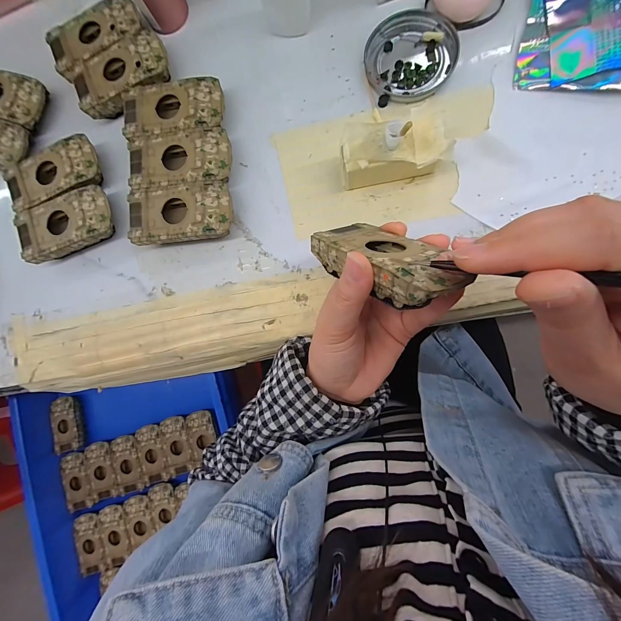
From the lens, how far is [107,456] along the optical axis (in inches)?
20.09

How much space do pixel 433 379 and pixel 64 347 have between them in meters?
0.376

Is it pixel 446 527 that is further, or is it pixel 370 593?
pixel 446 527

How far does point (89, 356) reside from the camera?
28.2 cm

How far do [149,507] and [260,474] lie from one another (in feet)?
1.499

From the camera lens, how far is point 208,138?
0.258 meters

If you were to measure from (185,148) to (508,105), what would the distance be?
285 mm

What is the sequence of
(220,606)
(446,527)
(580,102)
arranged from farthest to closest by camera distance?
1. (580,102)
2. (446,527)
3. (220,606)

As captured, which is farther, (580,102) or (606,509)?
(580,102)

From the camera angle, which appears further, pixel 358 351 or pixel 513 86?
pixel 513 86

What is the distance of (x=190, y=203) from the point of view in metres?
0.256

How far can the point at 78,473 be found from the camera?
1.689ft

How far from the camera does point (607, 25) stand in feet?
0.735

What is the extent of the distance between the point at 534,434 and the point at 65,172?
18.25 inches

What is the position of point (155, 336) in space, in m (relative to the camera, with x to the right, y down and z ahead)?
(-0.148, 0.024, 0.271)

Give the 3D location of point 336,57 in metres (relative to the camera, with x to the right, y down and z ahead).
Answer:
(0.024, -0.242, 0.270)

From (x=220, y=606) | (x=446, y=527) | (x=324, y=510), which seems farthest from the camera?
(x=324, y=510)

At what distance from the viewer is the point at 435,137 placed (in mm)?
219

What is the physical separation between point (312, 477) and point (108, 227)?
0.288 m

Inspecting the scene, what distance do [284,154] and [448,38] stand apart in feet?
0.573

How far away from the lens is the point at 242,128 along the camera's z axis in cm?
27.7

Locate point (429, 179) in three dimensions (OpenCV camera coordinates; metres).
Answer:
(0.105, -0.116, 0.251)

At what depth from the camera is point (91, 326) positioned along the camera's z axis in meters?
0.283
